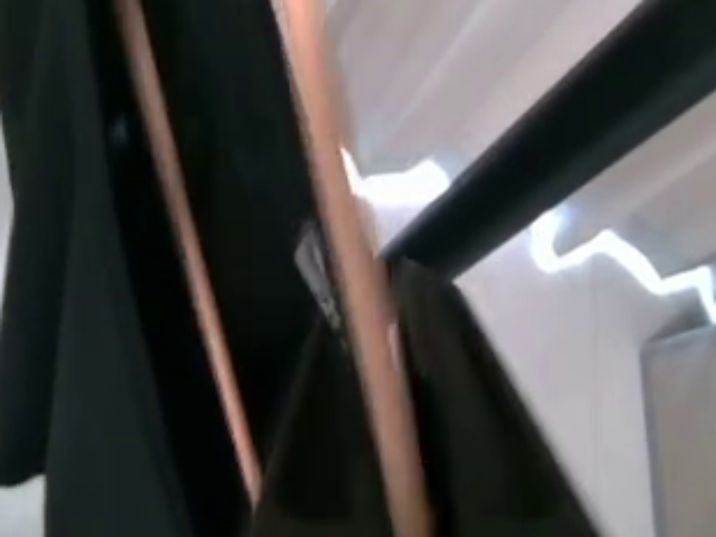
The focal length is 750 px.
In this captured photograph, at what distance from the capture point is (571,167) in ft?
0.551

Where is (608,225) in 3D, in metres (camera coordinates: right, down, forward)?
(0.450, -0.077, 1.382)

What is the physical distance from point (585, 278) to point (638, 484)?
0.394 meters

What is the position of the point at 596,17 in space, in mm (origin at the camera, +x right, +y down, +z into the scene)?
(293, -309, 952)

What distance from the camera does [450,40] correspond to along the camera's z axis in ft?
3.326

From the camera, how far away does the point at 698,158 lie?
117.3 centimetres

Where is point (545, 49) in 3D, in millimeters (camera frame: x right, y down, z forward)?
(245, -287, 1011)

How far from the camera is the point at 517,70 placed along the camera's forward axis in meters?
1.054

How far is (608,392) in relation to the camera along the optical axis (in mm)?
1412

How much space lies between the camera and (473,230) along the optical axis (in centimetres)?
20.0

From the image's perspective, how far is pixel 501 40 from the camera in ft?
3.294

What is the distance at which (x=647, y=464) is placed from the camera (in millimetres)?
1402

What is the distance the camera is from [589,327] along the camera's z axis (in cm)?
143.6
